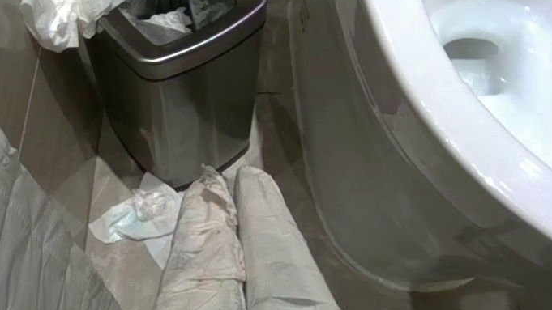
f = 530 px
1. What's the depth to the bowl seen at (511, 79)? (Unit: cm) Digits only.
65
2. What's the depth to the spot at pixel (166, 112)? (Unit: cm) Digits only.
63
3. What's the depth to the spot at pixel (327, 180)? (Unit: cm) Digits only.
78
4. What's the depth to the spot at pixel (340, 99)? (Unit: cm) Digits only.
71
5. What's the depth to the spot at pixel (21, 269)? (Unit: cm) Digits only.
27
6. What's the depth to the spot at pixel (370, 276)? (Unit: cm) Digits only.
77
